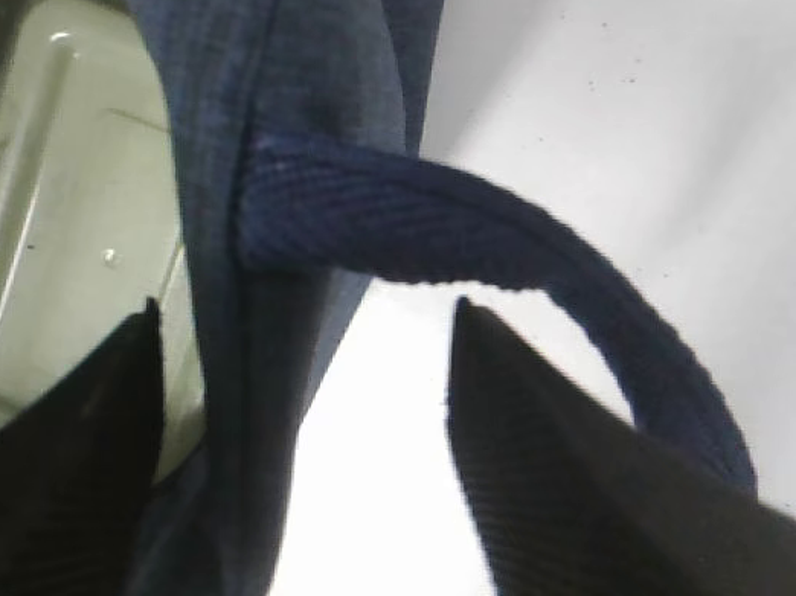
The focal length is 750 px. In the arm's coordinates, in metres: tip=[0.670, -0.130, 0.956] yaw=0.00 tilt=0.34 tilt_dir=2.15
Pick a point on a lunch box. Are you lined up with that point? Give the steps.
Lunch box: at (49, 215)
Spot straight below the gripper: (379, 211)
Error right in the picture ≈ -0.076 m
Error up in the picture ≈ 0.012 m
Picture right, in the arm's axes = (cos(yaw), sin(yaw)) = (cos(0.00), sin(0.00)) = (1.000, 0.000)
Picture up, in the arm's axes = (-sin(yaw), cos(yaw)) = (0.000, 1.000)
Move = error right × picture right + error up × picture up = -0.076 × (1.000, 0.000) + 0.012 × (0.000, 1.000) = (-0.076, 0.012) m
New position = tip + move = (0.670, -0.130) + (-0.076, 0.012) = (0.594, -0.118) m
Length of the move = √((-0.076)² + 0.012²) = 0.077 m
Lined up (within 0.02 m)? 0.077 ≥ 0.02, so no
